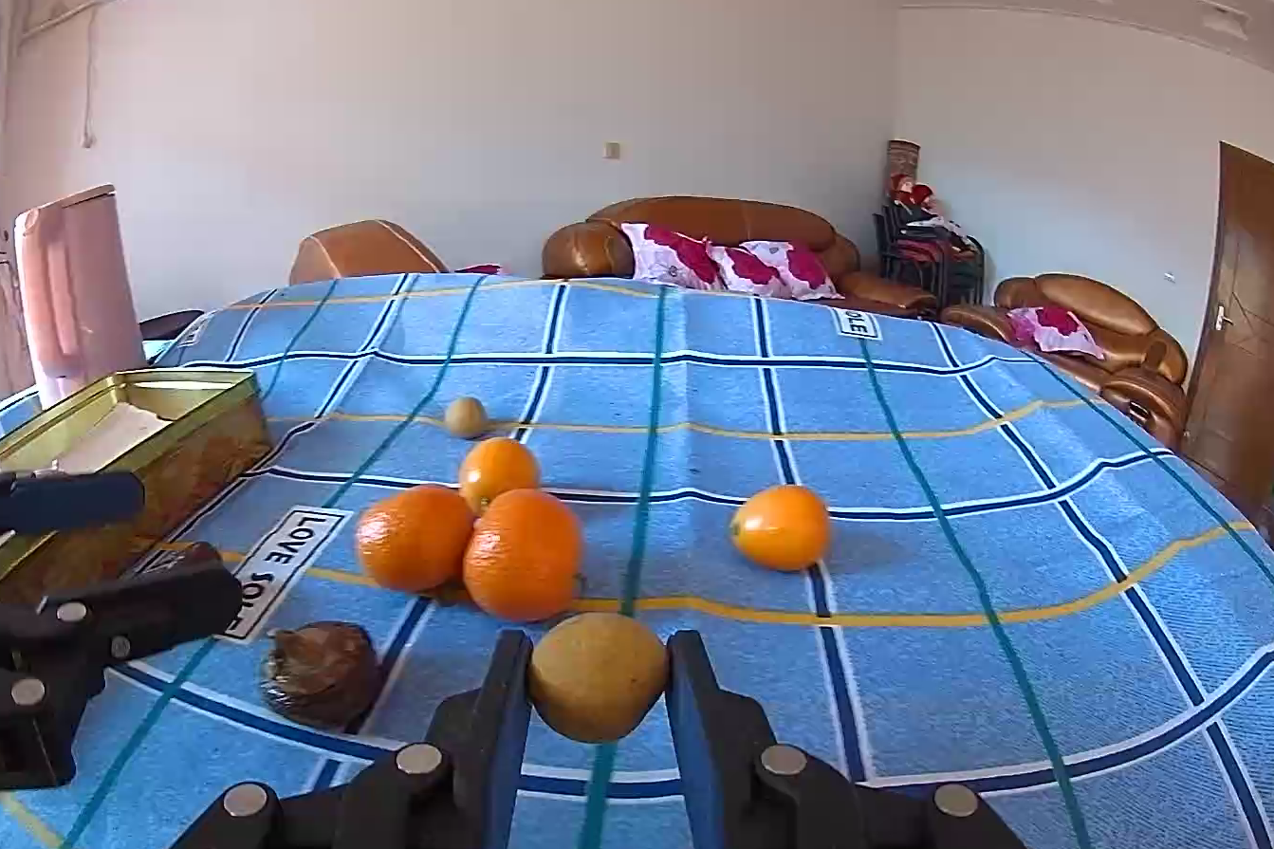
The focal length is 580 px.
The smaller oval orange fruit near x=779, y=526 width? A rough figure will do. 4 cm wide.
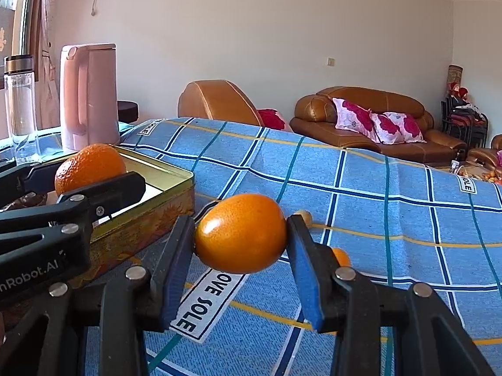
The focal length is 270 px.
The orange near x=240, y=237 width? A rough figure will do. 4 cm wide.
